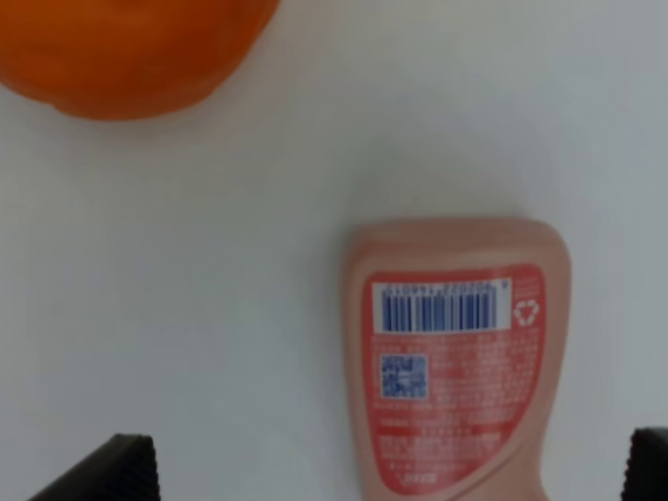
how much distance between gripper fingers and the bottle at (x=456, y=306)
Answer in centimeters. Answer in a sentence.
From the fingertips, the distance to the bottle comes to 4.2 cm.
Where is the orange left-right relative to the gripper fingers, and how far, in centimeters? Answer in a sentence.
For the fingers to line up with the orange, the hand should shift 5.1 cm left.
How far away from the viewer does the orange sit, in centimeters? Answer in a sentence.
Relative to the camera, the orange sits at a depth of 12.9 cm.
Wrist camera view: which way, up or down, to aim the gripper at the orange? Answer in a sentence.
The gripper, to aim squarely at the orange, must move in the image up.
